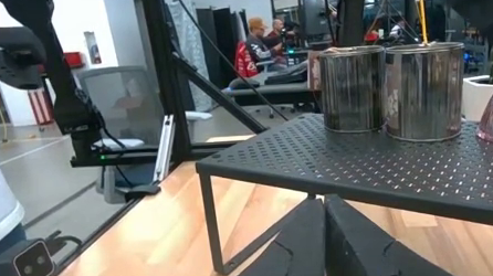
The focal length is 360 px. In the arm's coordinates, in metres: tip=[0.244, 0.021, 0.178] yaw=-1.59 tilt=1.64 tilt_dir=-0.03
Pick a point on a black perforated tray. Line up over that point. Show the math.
Black perforated tray: at (468, 179)
Going straight down, the gripper lands: below the image
Error right in the image ≈ 0.116 m
Error up in the image ≈ 0.148 m
Image right, in the arm's axes = (cos(yaw), sin(yaw)) = (cos(-1.59), sin(-1.59)) = (-0.019, -1.000)
Image up, in the arm's axes = (-sin(yaw), cos(yaw)) = (1.000, -0.019)
Move = error right × image right + error up × image up = 0.116 × (-0.019, -1.000) + 0.148 × (1.000, -0.019) = (0.146, -0.119) m
New position = tip + move = (0.244, 0.021) + (0.146, -0.119) = (0.390, -0.098) m
Distance to move = √(0.146² + (-0.119)²) = 0.188 m
Lined up before moving (within 0.02 m)? 0.188 ≥ 0.02, so no
